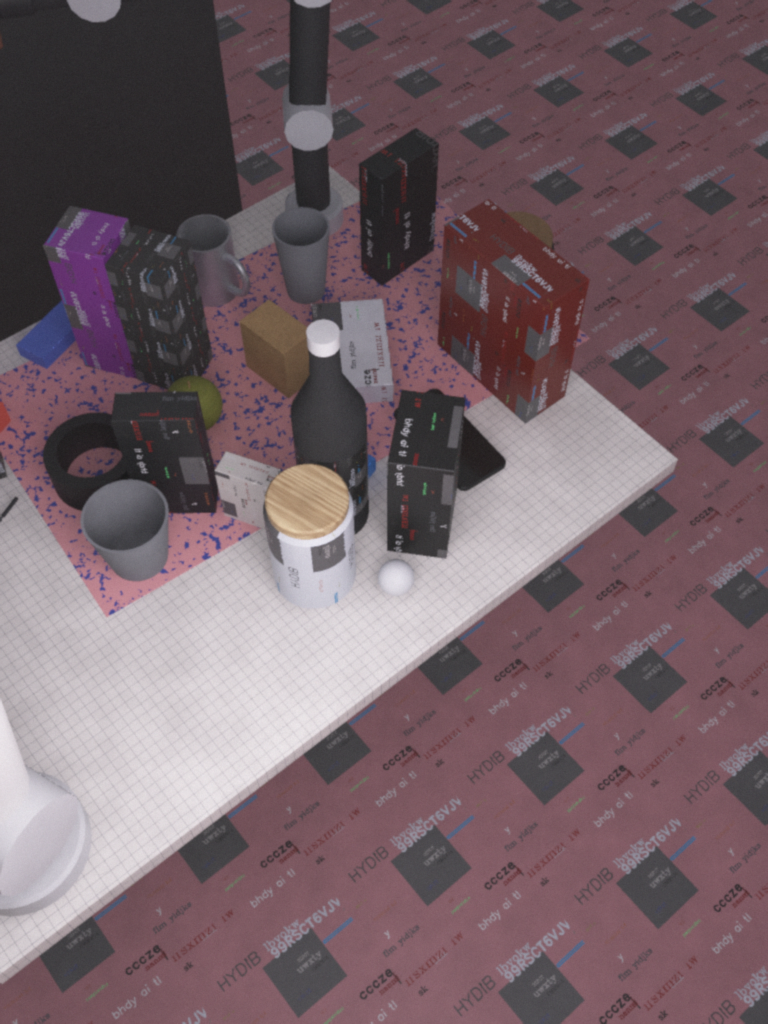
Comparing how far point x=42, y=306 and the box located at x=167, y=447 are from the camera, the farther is point x=42, y=306.
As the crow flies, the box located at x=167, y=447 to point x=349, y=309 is 0.3m.
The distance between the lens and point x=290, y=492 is 1.1m.
